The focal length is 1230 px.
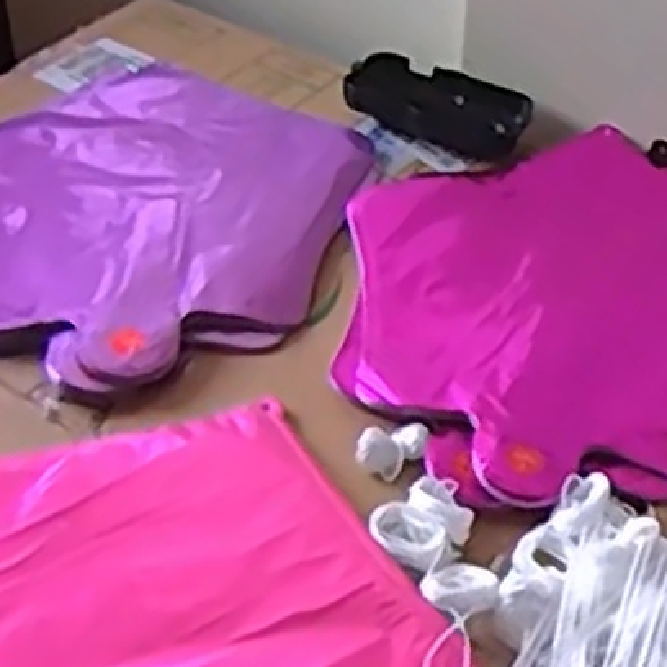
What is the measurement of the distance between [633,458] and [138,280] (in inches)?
10.00

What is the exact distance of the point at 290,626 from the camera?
1.573ft

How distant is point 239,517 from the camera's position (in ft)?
1.70

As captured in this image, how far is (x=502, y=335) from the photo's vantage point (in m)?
0.58

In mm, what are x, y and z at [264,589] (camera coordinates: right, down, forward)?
(-25, 95, 492)

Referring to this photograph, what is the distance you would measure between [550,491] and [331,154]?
264 mm

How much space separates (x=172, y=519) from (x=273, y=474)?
1.75 inches

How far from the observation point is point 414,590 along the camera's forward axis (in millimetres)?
487

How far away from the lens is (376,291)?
62.2 centimetres

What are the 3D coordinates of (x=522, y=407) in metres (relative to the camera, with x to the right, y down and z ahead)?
(0.084, 0.033, 0.548)

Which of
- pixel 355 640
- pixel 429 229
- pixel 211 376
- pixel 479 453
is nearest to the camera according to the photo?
pixel 355 640

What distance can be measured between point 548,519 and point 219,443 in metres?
0.14

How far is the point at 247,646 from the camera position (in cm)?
47.4

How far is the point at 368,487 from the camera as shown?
540 mm

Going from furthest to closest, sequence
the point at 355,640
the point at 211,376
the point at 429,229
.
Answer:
the point at 429,229 → the point at 211,376 → the point at 355,640

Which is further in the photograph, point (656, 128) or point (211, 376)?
point (656, 128)

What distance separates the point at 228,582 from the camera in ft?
1.62

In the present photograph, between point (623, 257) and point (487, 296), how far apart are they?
0.281 feet

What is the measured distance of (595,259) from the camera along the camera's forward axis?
0.64 m

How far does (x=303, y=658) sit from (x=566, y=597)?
0.10 m

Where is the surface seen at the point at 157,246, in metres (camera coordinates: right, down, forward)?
(-0.088, -0.045, 0.639)

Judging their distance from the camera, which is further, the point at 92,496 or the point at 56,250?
the point at 56,250

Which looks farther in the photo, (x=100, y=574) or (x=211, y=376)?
(x=211, y=376)
